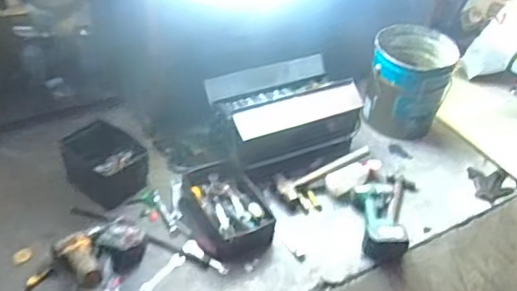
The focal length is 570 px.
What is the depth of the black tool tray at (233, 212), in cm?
169.1
